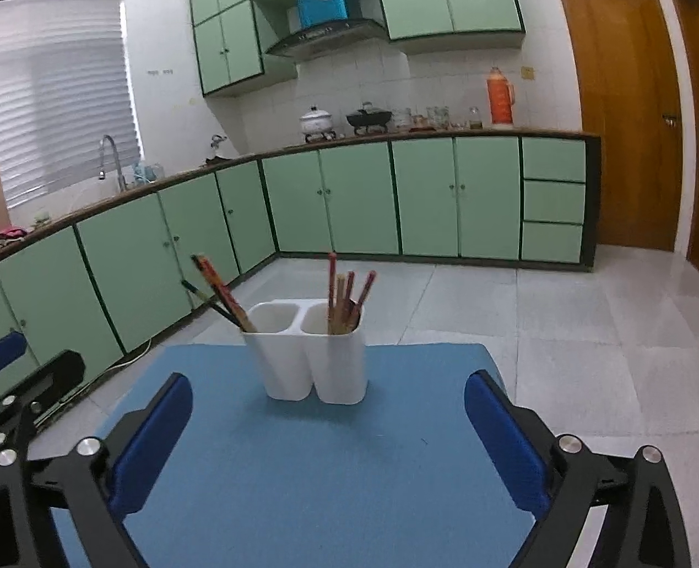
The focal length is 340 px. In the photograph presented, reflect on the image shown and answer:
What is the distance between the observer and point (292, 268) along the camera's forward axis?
2.286 meters

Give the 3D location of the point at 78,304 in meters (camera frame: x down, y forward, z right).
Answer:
(0.099, 1.147, -1.196)

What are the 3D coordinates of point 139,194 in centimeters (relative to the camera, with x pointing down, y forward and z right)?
(-44.1, 139.2, -103.0)

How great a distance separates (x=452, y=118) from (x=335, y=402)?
2.215 m

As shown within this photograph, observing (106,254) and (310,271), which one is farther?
(310,271)

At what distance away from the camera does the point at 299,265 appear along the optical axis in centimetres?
231.7

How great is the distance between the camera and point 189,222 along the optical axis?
1.701 metres

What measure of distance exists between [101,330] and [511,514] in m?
1.663

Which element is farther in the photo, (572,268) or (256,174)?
(256,174)

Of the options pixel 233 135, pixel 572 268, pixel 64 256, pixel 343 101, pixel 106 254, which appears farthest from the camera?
pixel 233 135

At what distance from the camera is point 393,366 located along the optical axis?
49.4 cm

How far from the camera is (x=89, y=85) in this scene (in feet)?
4.481

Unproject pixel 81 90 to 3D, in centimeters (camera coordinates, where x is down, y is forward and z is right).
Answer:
(-119.3, 132.8, -162.7)

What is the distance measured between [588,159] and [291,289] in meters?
1.858

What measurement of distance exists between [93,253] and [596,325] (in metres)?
2.296

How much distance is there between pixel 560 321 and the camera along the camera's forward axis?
1316mm

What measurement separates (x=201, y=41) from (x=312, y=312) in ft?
8.996

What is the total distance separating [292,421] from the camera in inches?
16.28

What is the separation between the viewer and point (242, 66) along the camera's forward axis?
6.560ft

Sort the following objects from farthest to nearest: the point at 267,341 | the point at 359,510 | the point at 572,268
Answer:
the point at 572,268 → the point at 267,341 → the point at 359,510

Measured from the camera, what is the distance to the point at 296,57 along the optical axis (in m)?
2.111

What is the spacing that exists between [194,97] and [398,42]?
162.2cm

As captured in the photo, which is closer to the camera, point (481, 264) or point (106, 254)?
point (106, 254)
